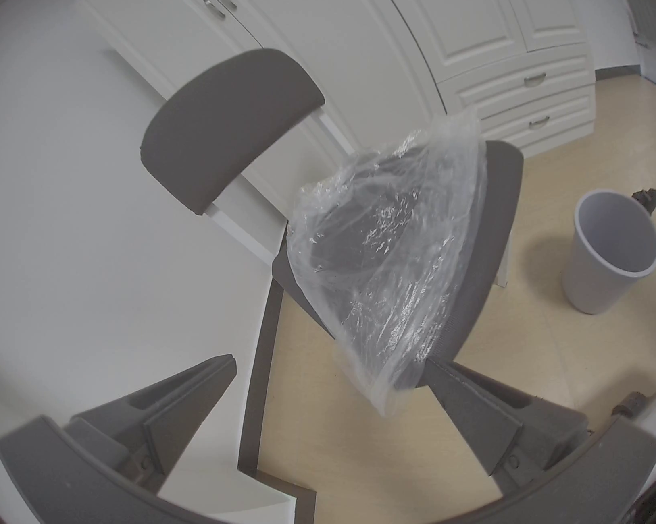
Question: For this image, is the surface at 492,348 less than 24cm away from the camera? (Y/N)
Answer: N.

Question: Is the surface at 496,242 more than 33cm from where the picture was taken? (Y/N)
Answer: N.

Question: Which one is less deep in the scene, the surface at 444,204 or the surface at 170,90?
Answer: The surface at 444,204.

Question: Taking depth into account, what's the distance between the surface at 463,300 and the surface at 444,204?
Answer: ~10.4cm.

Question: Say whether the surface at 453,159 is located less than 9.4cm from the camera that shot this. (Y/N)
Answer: N.

